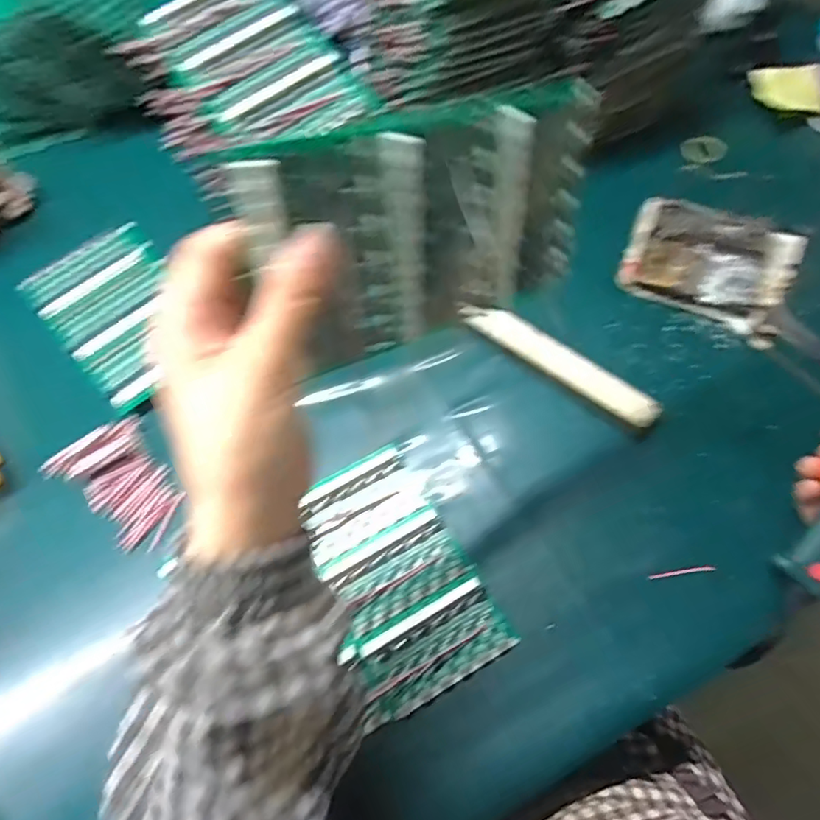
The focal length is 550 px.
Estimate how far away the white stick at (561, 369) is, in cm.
48.1
